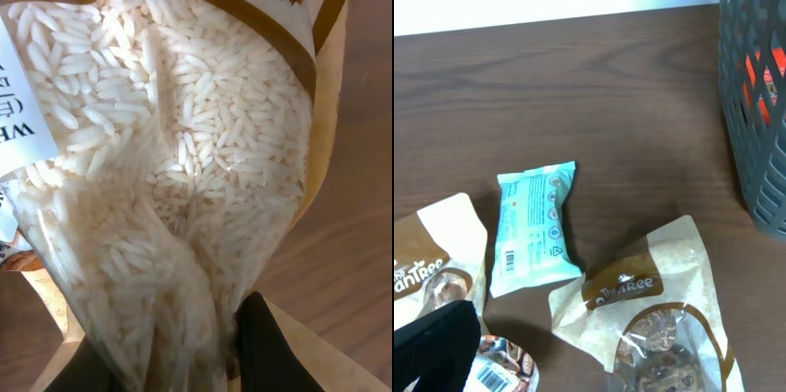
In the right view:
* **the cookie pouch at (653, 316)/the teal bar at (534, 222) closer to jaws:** The cookie pouch
